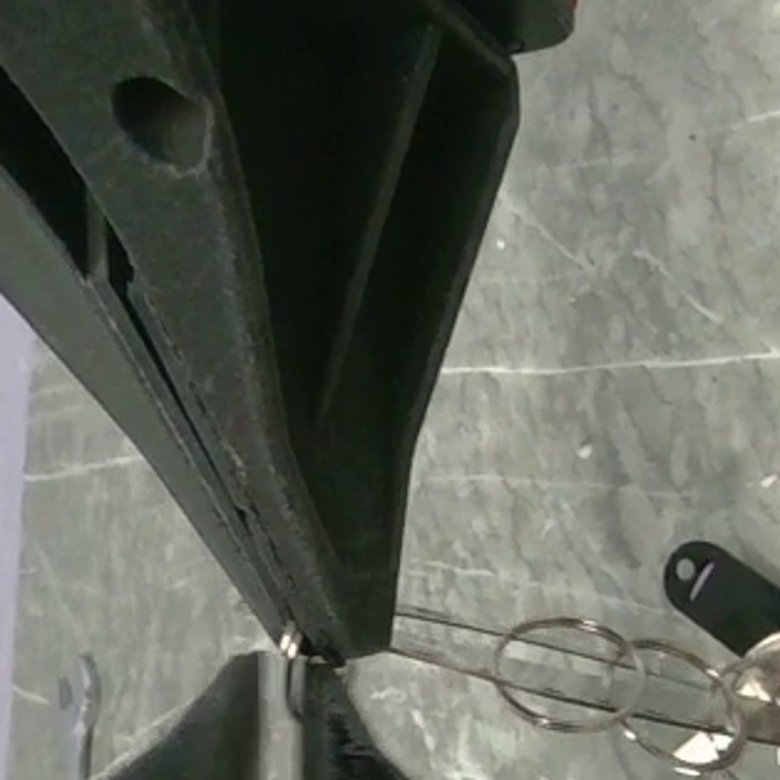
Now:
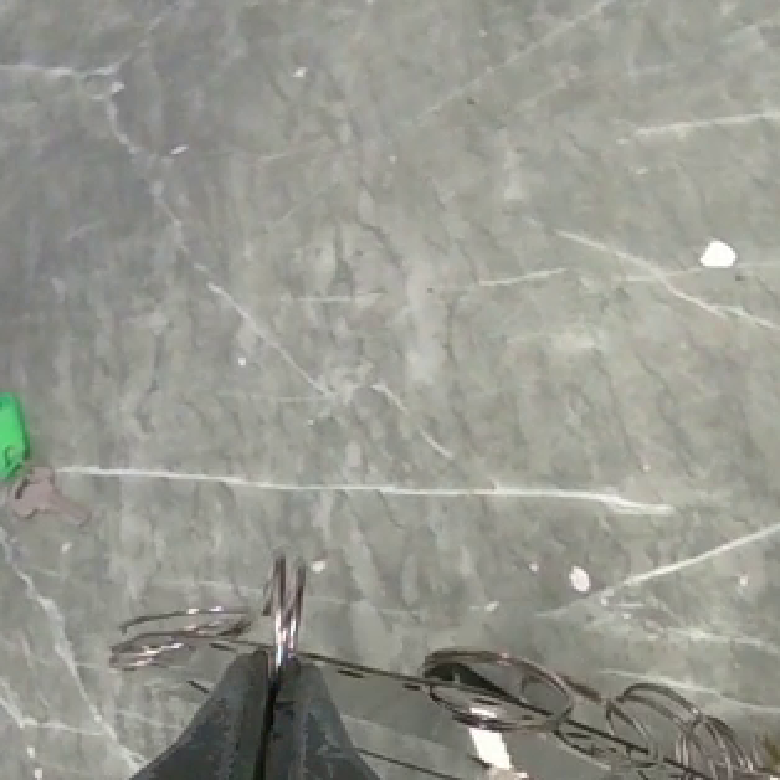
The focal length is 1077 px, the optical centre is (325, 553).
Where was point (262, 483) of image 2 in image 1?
[525, 369]
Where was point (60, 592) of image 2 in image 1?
hidden
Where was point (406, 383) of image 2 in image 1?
[668, 246]
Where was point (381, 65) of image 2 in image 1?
out of view
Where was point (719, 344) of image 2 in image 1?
out of view
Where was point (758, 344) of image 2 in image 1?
out of view
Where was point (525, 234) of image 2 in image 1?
out of view
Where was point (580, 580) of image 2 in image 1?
out of view
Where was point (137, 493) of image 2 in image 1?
hidden
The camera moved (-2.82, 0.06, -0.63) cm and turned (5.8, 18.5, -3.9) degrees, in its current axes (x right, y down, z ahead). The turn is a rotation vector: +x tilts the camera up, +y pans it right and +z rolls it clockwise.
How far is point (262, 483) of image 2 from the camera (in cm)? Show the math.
Match in image 1: (525, 369)
Lens distortion: small
Corrected for the turn = (525, 369) rotated by (-5.8, -18.5, 3.9) degrees = (182, 483)
Parallax in x = 182 - 262 = -80 px
Pixels from centre = 182 - 325 = -143 px
Depth = (focal length · move right - pixels from centre · move ahead) / parallax = (1077 · (-2.82) - (-143) · (-0.63)) / (-80) = (-3037.14 - 90.09) / (-80) = -3127.23 / (-80) = 39.1 cm
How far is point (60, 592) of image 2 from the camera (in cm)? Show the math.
Match in image 1: hidden, so can't triangulate
Estimated depth ≈ 44.3 cm
